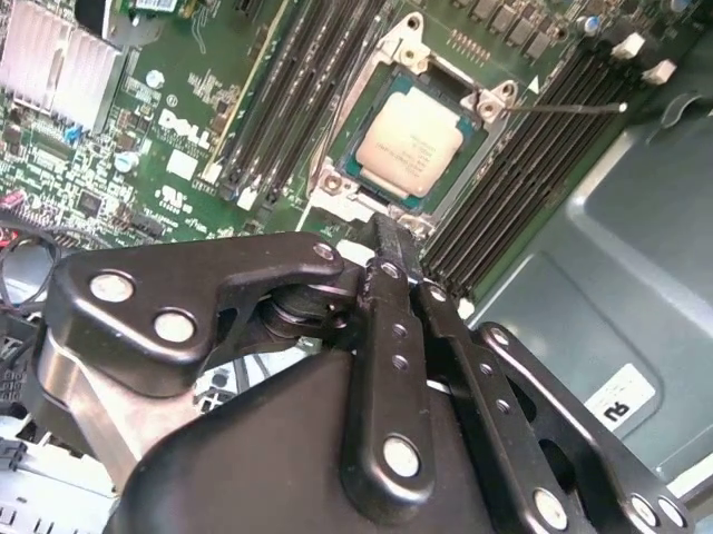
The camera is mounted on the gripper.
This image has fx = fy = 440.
**Question:** Tell me how far into the scene the point at (697, 100) sits, measured from the camera. (Unit: millimetres) No need to be exact.
**Answer:** 197

**Question:** Can you measure the point at (19, 482) to the thin retention lever located at (568, 108)? (Unit: millimetres) No need to be exact.
**Answer:** 335

**Question:** What's the camera depth reading for the thin retention lever located at (568, 108)? (Unit: millimetres) No need to be exact.
**Answer:** 220

**Question:** What depth would a depth sensor at the camera report for the cpu located at (414, 144)? (Unit: millimetres) No need to be exact.
**Answer:** 220

